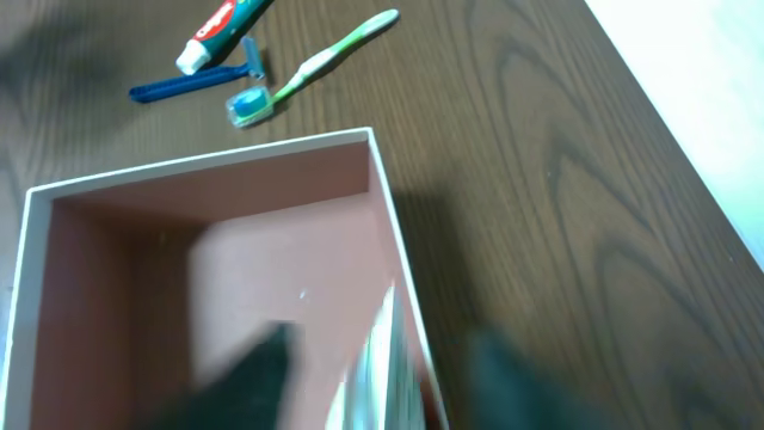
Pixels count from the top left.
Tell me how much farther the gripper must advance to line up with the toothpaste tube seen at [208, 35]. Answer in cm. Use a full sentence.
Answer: For the fingertips to be even with the toothpaste tube seen at [208, 35], the arm must advance 29.9 centimetres.
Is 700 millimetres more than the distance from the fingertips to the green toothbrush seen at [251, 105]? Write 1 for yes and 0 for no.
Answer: 1
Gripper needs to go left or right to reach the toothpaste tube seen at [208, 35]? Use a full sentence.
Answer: In this image, the toothpaste tube seen at [208, 35] sits on the gripper's left.
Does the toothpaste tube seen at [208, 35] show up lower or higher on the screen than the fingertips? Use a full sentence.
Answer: The toothpaste tube seen at [208, 35] is higher in the camera image.
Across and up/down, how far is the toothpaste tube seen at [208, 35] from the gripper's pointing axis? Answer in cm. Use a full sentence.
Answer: The alignment correction needed for the toothpaste tube seen at [208, 35] in the tool frame is 15.2 centimetres to the left and 7.3 centimetres up.
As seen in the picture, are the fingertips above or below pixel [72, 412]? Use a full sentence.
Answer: The fingertips appear above pixel [72, 412] in the picture.
